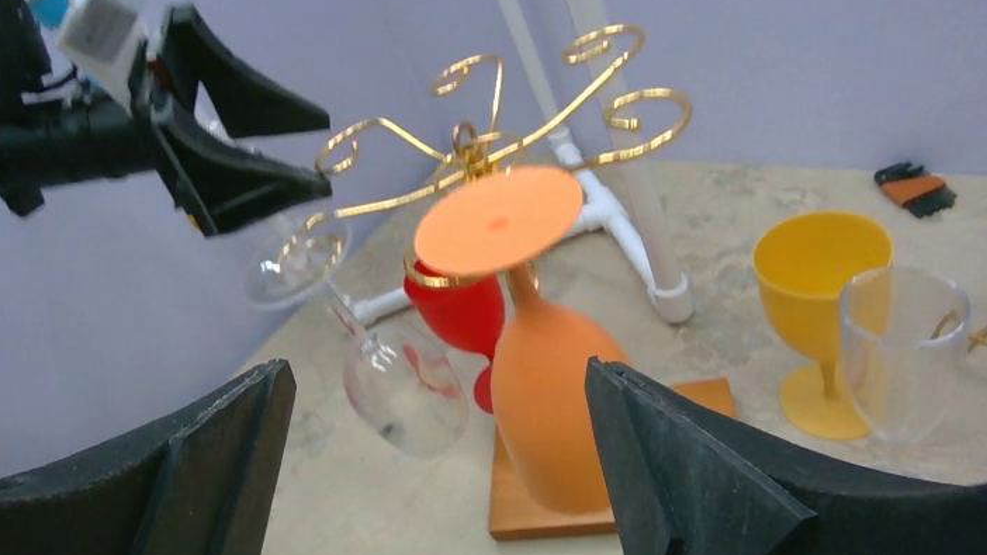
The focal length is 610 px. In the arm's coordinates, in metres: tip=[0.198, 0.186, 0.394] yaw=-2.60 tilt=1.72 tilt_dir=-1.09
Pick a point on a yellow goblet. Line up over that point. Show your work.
Yellow goblet: pixel (820, 247)
Spot straight below the gripper: below the image
Offset right in the image ≈ 0.183 m
Offset up in the image ≈ 0.241 m
Image right, in the arm's axes = (cos(yaw), sin(yaw)) = (cos(-2.60), sin(-2.60)) = (-0.857, -0.516)
Image up, in the arm's axes = (-sin(yaw), cos(yaw)) = (0.516, -0.857)
Move = offset right * image right + offset up * image up = 0.183 * (-0.857, -0.516) + 0.241 * (0.516, -0.857) = (-0.032, -0.301) m
New position = tip + move = (0.198, 0.186) + (-0.032, -0.301) = (0.166, -0.115) m
Distance to move = sqrt((-0.032)^2 + (-0.301)^2) = 0.303 m
Lined up already (within 0.02 m)? 0.303 >= 0.02, so no
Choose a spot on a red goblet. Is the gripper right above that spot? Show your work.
Red goblet: pixel (460, 311)
Spot straight below the gripper: below the image
Offset right in the image ≈ -0.092 m
Offset up in the image ≈ 0.284 m
Image right, in the arm's axes = (cos(yaw), sin(yaw)) = (cos(-2.60), sin(-2.60)) = (-0.857, -0.516)
Image up, in the arm's axes = (-sin(yaw), cos(yaw)) = (0.516, -0.857)
Move = offset right * image right + offset up * image up = -0.092 * (-0.857, -0.516) + 0.284 * (0.516, -0.857) = (0.225, -0.196) m
New position = tip + move = (0.198, 0.186) + (0.225, -0.196) = (0.423, -0.010) m
Distance to move = sqrt(0.225^2 + (-0.196)^2) = 0.298 m
Lined up (within 0.02 m)? 0.298 >= 0.02, so no
